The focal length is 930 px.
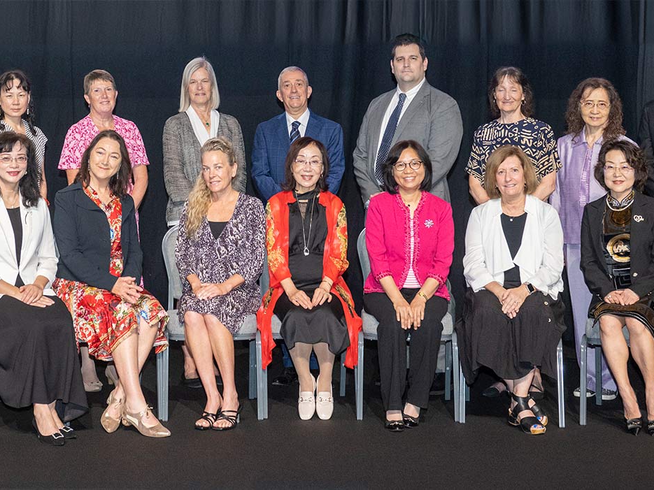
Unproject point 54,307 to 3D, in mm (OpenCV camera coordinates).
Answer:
(-1108, 256, 3774)

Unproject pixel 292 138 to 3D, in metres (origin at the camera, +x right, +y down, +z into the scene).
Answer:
(-0.18, -0.55, 4.81)

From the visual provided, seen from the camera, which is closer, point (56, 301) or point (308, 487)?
point (308, 487)

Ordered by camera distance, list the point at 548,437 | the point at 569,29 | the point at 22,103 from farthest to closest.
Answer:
1. the point at 569,29
2. the point at 22,103
3. the point at 548,437

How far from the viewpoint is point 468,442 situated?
146 inches

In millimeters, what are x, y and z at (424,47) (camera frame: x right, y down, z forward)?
(552, -1121, 5314)

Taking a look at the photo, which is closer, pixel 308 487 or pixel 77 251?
pixel 308 487

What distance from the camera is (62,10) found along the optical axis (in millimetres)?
5581

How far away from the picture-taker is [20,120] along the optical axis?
182 inches

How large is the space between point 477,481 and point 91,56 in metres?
3.67

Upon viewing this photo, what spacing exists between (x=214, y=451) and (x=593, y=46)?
11.5 ft

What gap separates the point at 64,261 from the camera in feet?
13.2

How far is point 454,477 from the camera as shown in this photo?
3273 mm

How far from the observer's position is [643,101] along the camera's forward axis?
18.4 ft

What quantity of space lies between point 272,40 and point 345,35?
445 millimetres

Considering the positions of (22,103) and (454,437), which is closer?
(454,437)

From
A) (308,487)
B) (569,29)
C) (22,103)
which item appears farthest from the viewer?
(569,29)

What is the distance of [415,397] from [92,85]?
7.35 ft

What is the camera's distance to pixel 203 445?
364 cm

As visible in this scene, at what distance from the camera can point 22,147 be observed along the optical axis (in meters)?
3.81

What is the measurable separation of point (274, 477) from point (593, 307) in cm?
167

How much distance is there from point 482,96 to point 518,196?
169 centimetres

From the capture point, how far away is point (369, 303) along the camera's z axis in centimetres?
414
